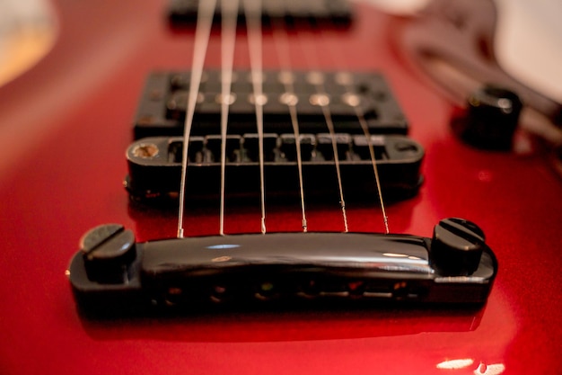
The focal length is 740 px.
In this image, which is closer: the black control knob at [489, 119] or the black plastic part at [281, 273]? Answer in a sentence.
In the depth comparison of the black control knob at [489, 119] and the black plastic part at [281, 273], the closer one is the black plastic part.
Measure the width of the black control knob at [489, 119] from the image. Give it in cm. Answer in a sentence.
The true width of the black control knob at [489, 119] is 1.8 centimetres.
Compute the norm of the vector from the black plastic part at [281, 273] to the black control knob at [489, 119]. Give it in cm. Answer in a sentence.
Going straight from the black plastic part at [281, 273] to the black control knob at [489, 119] covers 9.7 centimetres.
